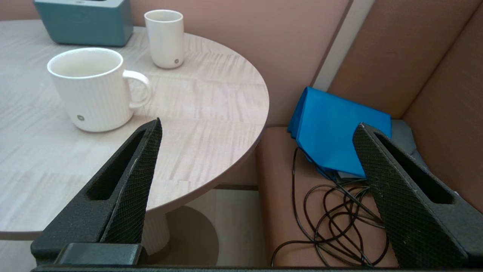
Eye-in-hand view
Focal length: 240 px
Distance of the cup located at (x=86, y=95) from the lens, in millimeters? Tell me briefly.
The z-distance from the camera to the cup located at (x=86, y=95) is 310 mm.

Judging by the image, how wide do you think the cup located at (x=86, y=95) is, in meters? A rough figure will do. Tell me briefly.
The cup located at (x=86, y=95) is approximately 0.10 m in width.

